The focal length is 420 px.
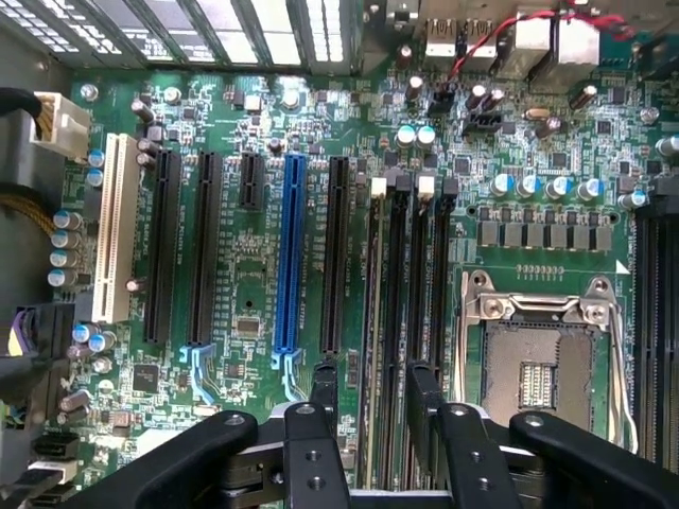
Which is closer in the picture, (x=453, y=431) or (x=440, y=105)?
(x=453, y=431)

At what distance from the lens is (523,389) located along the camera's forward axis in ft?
0.622

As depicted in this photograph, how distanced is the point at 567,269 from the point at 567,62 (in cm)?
9.0

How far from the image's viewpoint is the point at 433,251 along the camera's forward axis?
194 millimetres

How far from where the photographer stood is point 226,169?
0.201 m

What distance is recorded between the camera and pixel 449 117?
19.9cm

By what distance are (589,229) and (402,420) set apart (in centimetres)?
12.2

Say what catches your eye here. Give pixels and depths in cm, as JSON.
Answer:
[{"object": "ram", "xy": [371, 318], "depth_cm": 19.3}, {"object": "memory slot mid-motherboard", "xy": [243, 264], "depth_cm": 19.9}, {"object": "processor socket", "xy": [541, 361], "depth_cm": 19.0}]

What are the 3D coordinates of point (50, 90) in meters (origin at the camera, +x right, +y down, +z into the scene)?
(-0.139, -0.081, 0.199)

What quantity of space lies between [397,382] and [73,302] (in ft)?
0.521

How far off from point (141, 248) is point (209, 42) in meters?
0.099

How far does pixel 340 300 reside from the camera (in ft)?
0.631

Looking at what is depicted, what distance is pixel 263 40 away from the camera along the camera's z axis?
17.8 centimetres

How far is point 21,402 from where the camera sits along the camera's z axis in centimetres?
16.6

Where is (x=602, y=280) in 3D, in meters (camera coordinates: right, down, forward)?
(0.122, 0.010, 0.192)

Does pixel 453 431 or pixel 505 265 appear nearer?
pixel 453 431

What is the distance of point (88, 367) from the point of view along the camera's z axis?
198 millimetres
